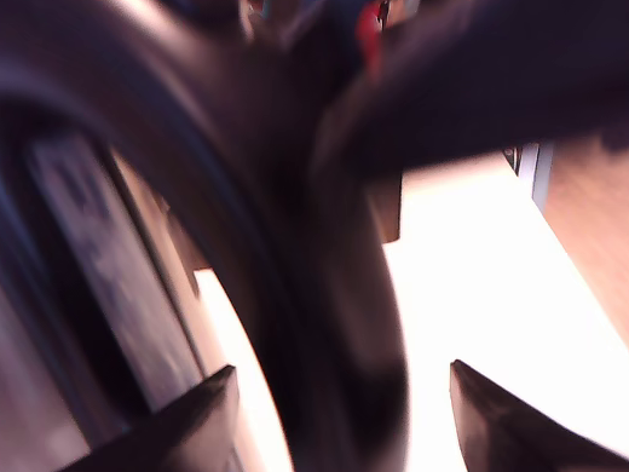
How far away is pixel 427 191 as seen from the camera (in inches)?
28.28

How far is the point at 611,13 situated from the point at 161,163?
7.3cm

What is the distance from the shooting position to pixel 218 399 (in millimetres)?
112

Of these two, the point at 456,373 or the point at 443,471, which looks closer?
the point at 456,373

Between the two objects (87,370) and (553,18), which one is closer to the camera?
(553,18)

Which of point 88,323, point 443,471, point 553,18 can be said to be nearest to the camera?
point 553,18

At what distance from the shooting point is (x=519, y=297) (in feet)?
1.326

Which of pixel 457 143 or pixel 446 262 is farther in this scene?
pixel 446 262

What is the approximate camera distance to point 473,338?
1.202ft

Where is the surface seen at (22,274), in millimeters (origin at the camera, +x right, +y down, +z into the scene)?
(-55, 7, 106)

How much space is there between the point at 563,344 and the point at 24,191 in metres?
0.323

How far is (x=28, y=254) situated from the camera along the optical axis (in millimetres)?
105

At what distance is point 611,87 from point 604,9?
0.012 metres

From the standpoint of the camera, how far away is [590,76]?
0.084 m

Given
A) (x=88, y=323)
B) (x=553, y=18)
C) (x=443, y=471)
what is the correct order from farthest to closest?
(x=443, y=471), (x=88, y=323), (x=553, y=18)

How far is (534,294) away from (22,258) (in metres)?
0.372

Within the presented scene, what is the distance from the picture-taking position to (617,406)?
10.87 inches

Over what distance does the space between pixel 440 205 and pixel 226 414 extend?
22.18 inches

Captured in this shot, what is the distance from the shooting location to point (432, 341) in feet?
1.231

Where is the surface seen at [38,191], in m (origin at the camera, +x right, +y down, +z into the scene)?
(-0.050, -0.008, 0.102)

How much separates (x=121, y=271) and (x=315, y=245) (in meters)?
0.046

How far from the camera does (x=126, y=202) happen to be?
0.361ft

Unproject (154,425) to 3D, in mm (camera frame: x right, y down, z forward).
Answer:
(-29, 34, 98)
